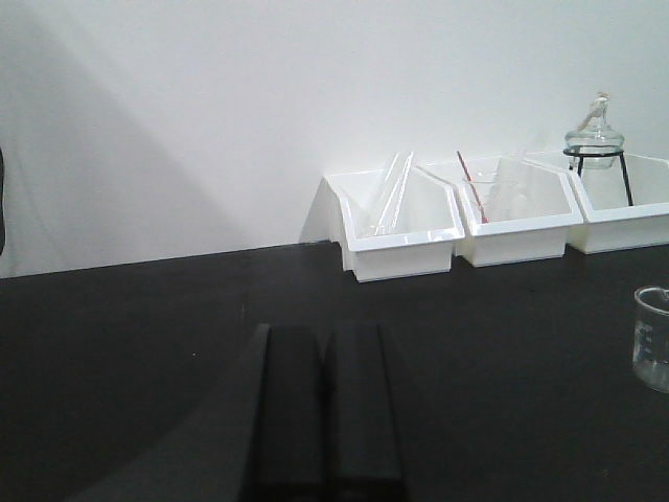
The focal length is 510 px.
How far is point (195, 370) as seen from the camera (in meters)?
0.519

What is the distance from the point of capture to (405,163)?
2.876 feet

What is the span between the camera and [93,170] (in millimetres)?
816

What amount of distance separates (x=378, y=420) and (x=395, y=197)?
0.786 metres

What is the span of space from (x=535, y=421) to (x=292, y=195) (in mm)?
554

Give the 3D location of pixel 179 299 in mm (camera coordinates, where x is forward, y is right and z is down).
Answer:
(696, -193, 96)

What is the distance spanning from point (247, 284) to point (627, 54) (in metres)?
0.738

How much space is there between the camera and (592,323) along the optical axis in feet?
1.784

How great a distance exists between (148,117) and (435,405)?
0.611 meters

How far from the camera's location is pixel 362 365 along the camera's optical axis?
0.312 ft

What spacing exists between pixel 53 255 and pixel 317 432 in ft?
2.879

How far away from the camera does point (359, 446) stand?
75mm

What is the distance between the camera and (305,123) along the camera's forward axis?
0.840 m

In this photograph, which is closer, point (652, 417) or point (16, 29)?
point (652, 417)

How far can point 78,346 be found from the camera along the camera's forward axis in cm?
59.0

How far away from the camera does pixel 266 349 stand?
10.2cm

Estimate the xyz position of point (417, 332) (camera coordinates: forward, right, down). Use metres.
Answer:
(0.555, 0.101, 0.111)

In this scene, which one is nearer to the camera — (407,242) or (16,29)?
(407,242)

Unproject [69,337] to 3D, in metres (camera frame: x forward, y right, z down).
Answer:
(0.616, -0.300, 0.129)

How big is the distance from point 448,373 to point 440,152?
49.2cm

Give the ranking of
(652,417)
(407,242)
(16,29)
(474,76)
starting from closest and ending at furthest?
(652,417), (407,242), (16,29), (474,76)

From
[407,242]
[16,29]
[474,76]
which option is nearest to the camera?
[407,242]

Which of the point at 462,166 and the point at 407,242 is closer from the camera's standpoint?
the point at 407,242
